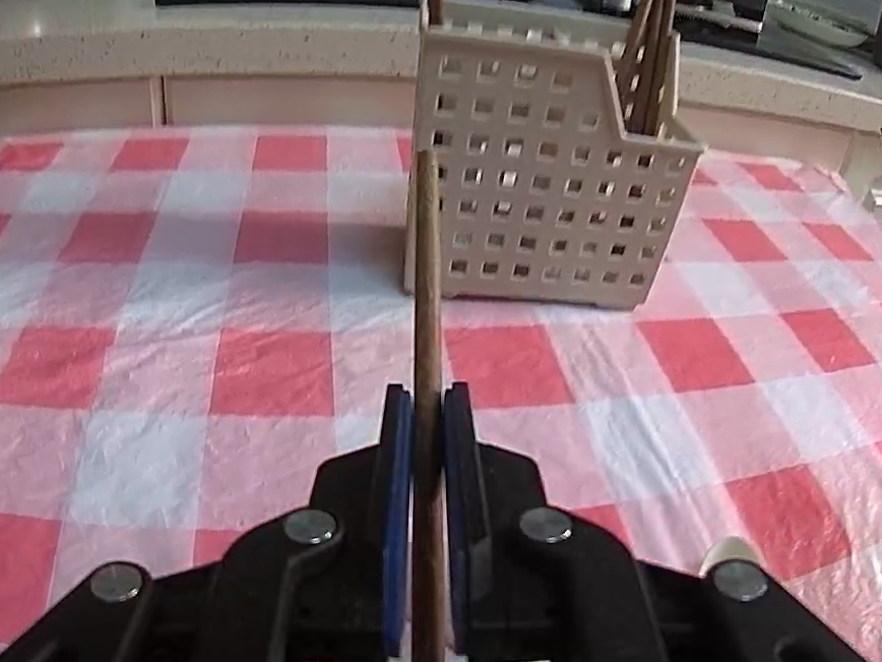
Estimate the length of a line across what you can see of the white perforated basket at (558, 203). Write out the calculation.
True size ≈ 16.0 cm
Opposite edges: (545, 299), (566, 16)
Apparent size = √((566 - 545)² + (299 - 16)²) = 284 px
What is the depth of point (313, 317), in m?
0.319
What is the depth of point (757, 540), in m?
0.223
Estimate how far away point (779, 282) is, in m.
0.393
